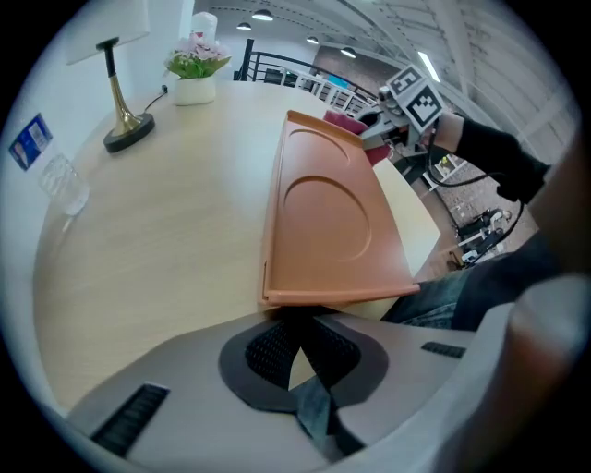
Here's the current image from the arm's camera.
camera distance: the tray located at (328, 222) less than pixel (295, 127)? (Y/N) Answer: Y
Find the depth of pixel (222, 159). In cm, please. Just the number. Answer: 19.7
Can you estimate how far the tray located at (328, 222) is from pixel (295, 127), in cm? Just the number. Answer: 13.7
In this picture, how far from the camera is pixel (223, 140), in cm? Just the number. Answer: 21.8
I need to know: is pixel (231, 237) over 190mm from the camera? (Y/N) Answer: N
